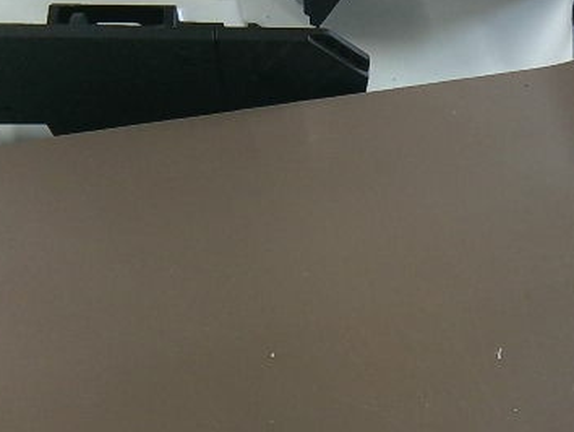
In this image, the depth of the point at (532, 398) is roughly 18.5 inches.
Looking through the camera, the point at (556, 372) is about 18.8 inches away.
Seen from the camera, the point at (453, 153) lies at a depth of 21.1 inches.
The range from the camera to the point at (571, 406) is 18.4 inches.
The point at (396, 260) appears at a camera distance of 19.9 inches.
